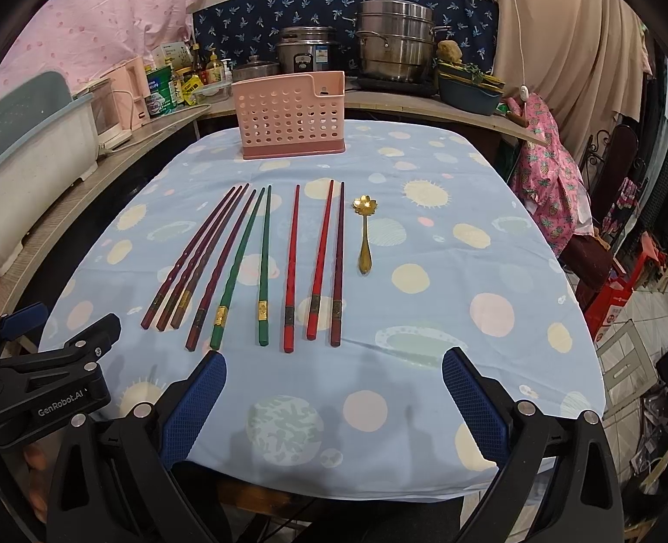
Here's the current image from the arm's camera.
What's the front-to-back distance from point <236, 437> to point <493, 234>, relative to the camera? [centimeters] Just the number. 13.4
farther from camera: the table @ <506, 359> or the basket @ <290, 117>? basket
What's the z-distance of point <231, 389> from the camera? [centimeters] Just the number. 17.3
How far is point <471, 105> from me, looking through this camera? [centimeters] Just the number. 64.6
